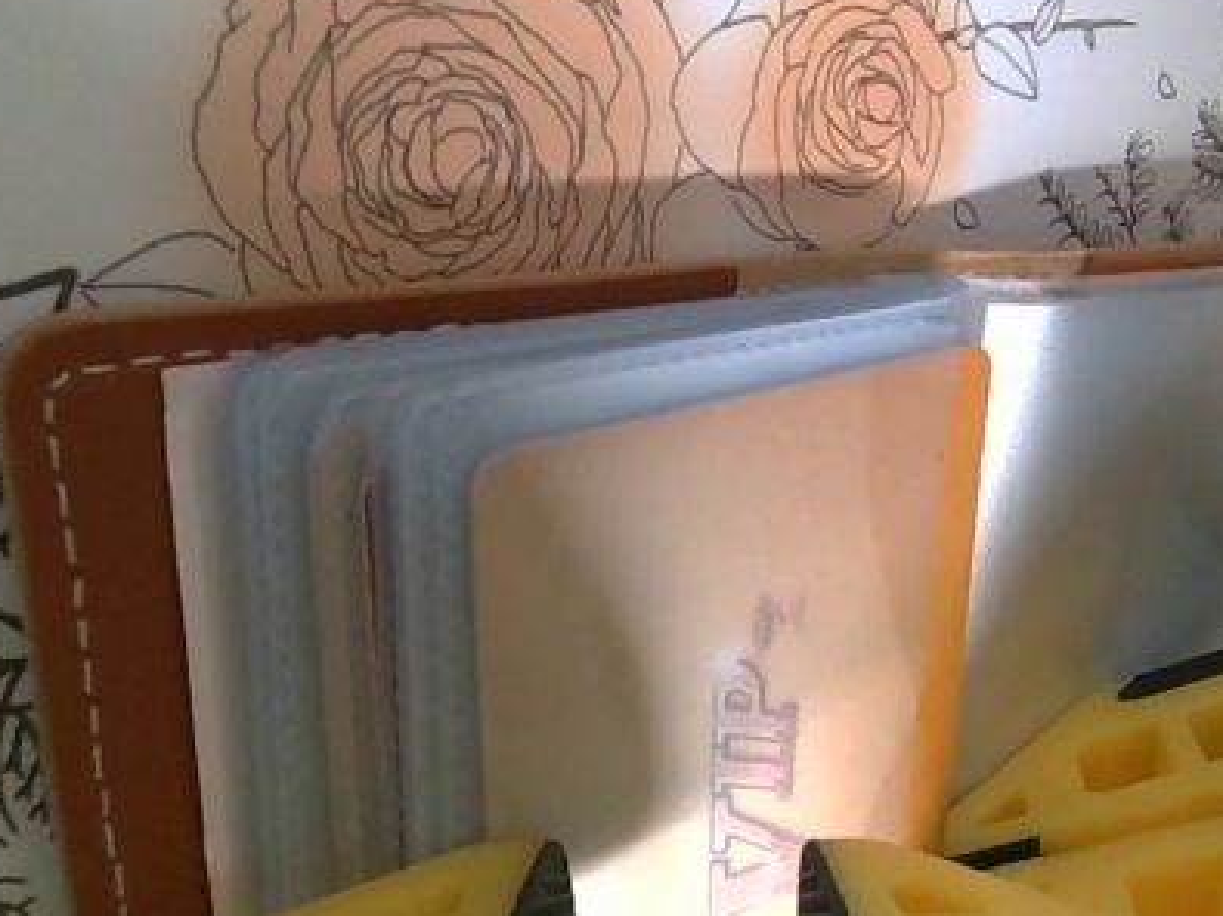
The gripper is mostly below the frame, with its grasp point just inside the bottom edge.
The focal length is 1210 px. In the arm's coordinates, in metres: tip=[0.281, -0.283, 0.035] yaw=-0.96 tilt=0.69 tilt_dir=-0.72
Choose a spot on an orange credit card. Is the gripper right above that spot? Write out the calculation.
Orange credit card: at (710, 635)
Going straight down, the gripper lands at: (637, 858)
Gap right in the picture: about 0.008 m
Gap up in the picture: about 0.018 m
Picture right, in the arm's axes = (cos(yaw), sin(yaw)) = (cos(-0.96), sin(-0.96)) = (0.574, -0.819)
Picture up, in the arm's axes = (-sin(yaw), cos(yaw)) = (0.819, 0.574)
Move = gap right * picture right + gap up * picture up = 0.008 * (0.574, -0.819) + 0.018 * (0.819, 0.574) = (0.019, 0.004) m
Goal = tip + move = (0.281, -0.283) + (0.019, 0.004) = (0.300, -0.279) m
Length of the move = sqrt(0.019^2 + 0.004^2) = 0.019 m
Lined up (within 0.02 m)? 0.019 < 0.02, so yes
